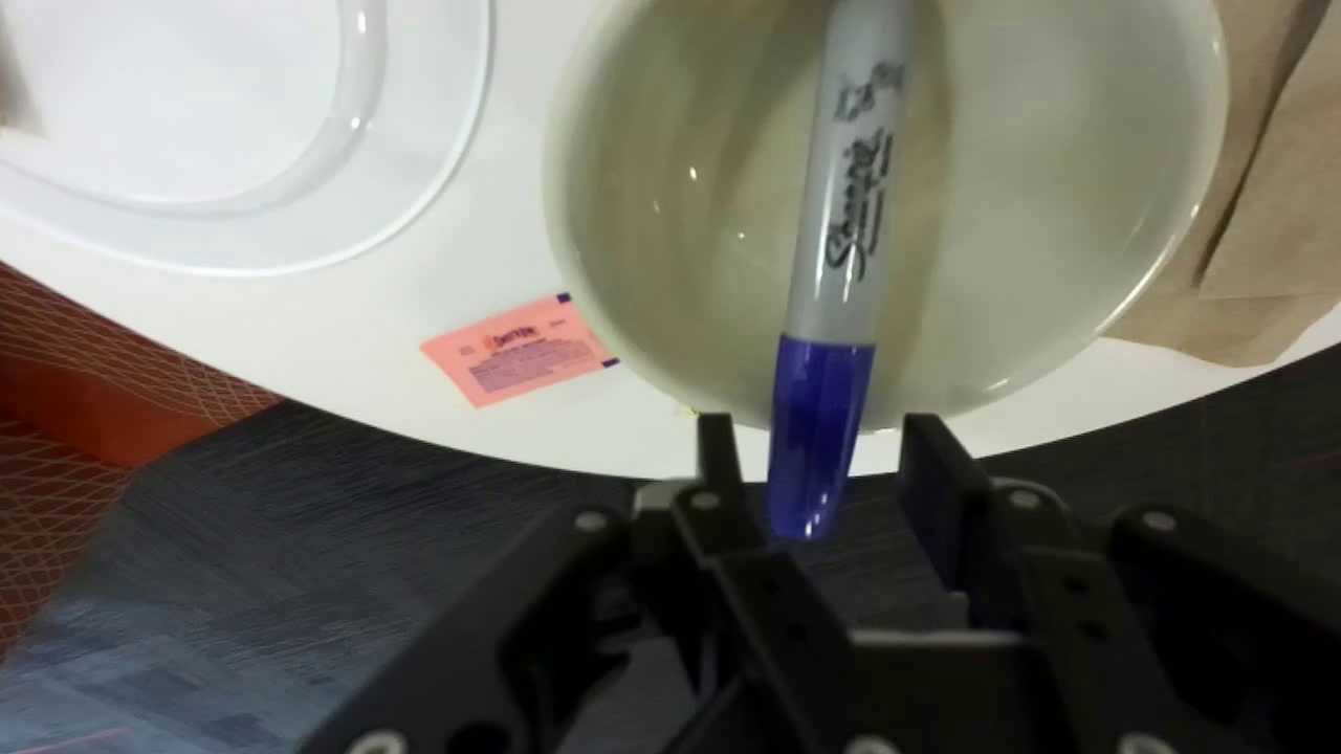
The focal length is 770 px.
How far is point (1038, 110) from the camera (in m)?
0.181
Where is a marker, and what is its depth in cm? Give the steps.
Pixel: (826, 352)
Opposite edges: (794, 260), (881, 273)
Span in the image = √((881 − 794)² + (273 − 260)²) = 88 px
Physical span ≈ 2.0 cm
Depth = focal length × physical span / span in the image = 770 × 2.0 / 88 = 17.5 cm
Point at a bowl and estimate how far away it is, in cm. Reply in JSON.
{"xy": [1069, 90], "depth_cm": 17.0}
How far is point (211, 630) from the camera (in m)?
1.942
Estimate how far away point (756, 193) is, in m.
0.218
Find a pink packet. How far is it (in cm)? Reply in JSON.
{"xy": [528, 349], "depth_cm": 27.0}
